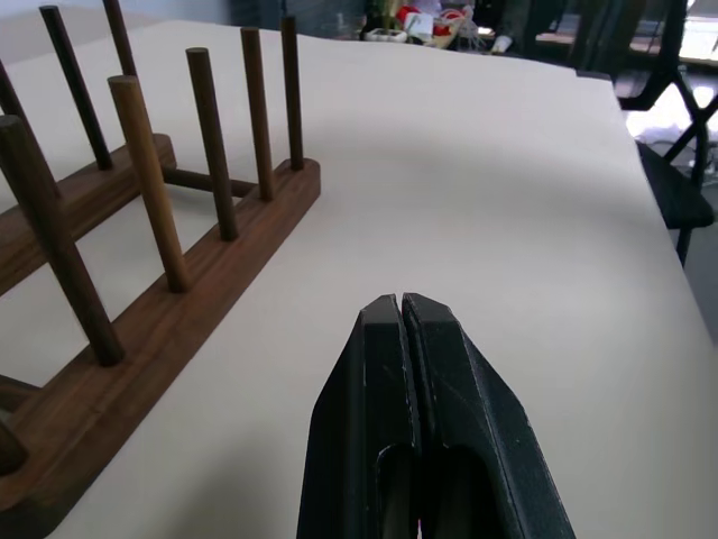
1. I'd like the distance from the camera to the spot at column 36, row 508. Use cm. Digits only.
12
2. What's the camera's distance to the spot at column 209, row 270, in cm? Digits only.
19
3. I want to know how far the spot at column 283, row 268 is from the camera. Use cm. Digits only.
22
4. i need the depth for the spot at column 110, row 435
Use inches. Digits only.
5
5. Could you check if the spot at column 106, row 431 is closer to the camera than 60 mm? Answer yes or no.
no
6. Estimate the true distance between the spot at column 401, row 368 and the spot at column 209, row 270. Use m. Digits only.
0.14
